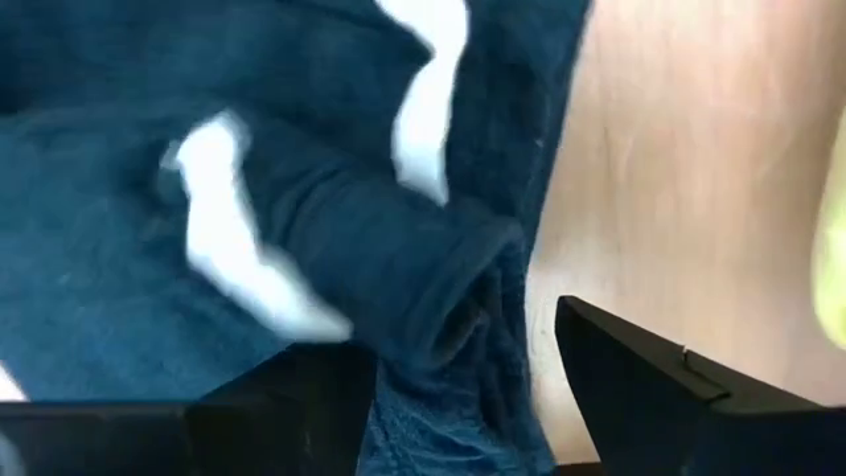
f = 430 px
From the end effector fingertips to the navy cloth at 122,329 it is 8.8 cm.
